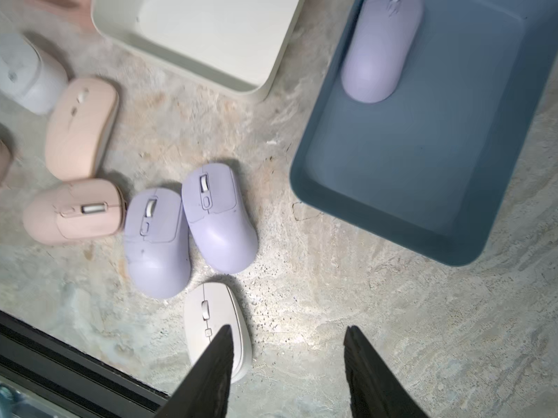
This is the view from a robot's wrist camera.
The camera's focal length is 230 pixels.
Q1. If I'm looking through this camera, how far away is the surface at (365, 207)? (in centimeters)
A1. 25

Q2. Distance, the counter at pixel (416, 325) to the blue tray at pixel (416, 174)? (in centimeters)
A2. 15

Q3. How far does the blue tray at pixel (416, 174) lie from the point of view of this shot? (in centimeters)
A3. 25

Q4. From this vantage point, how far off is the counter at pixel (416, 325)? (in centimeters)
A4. 25

